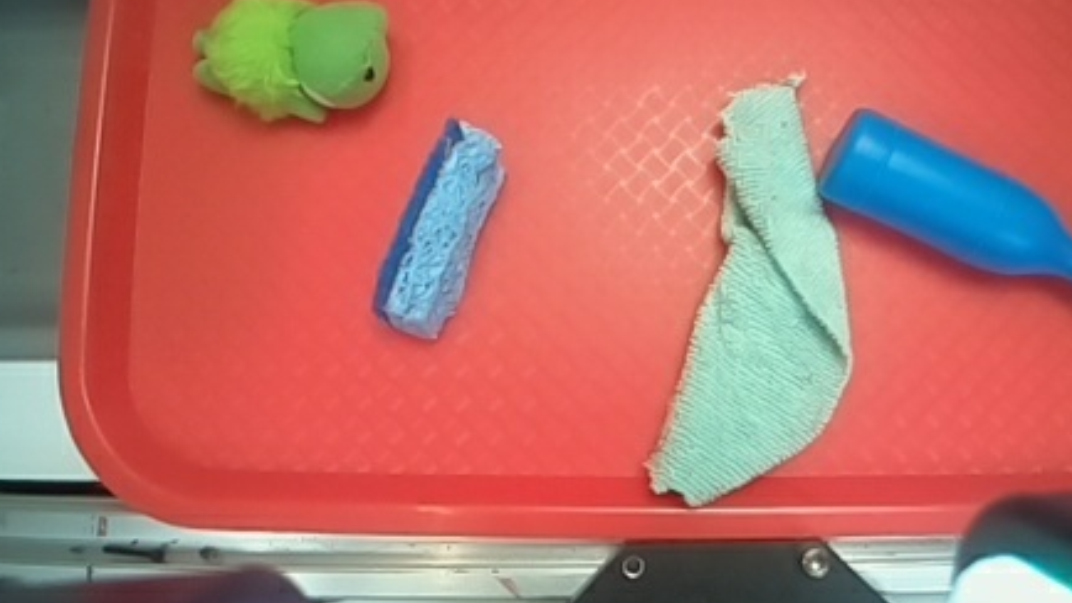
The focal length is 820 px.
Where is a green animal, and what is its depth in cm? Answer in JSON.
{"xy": [285, 55], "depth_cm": 26.2}
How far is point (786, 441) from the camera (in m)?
0.275
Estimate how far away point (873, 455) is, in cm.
28.3
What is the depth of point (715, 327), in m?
0.277
